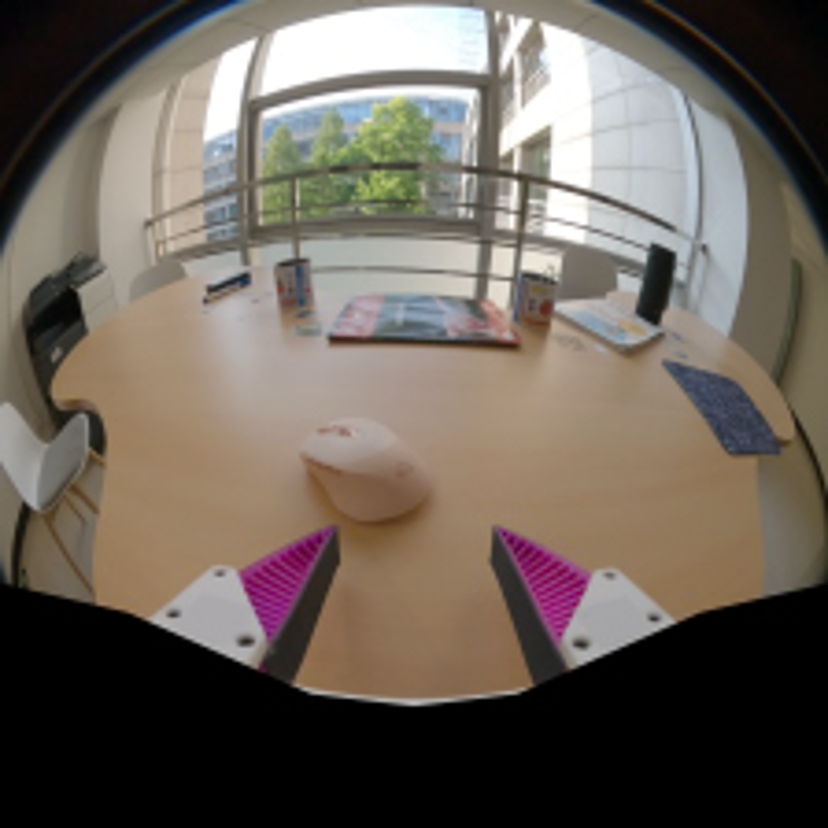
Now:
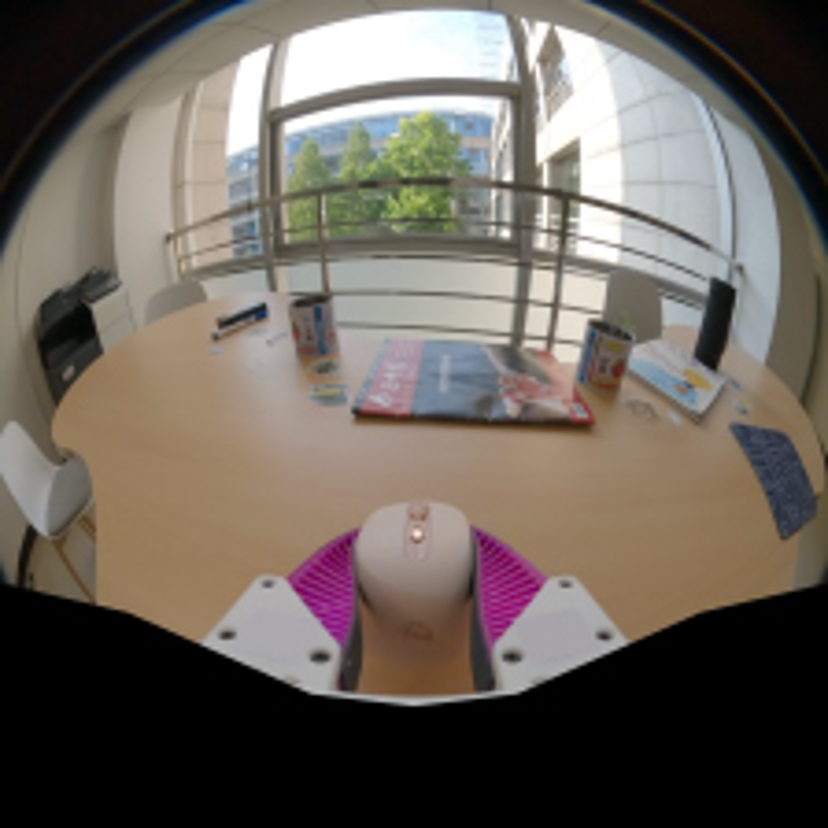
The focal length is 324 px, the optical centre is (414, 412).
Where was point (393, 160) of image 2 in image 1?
[365, 145]
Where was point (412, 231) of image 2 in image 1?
[381, 212]
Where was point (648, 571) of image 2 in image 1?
[567, 439]
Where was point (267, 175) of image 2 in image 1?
[245, 161]
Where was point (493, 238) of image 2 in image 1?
[461, 219]
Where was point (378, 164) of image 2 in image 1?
[349, 149]
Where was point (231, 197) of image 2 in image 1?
[205, 183]
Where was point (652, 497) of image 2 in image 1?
[571, 394]
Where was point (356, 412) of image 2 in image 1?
[330, 337]
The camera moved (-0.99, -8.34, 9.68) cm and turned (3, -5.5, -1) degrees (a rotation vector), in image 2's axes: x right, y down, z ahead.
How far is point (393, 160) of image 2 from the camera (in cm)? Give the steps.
Same point in image 1: (365, 145)
Lens distortion: too large to triangulate
Estimated depth ≈ 133.2 cm
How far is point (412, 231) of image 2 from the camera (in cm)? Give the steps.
Same point in image 1: (381, 212)
Lens distortion: too large to triangulate
Estimated depth ≈ 158.3 cm
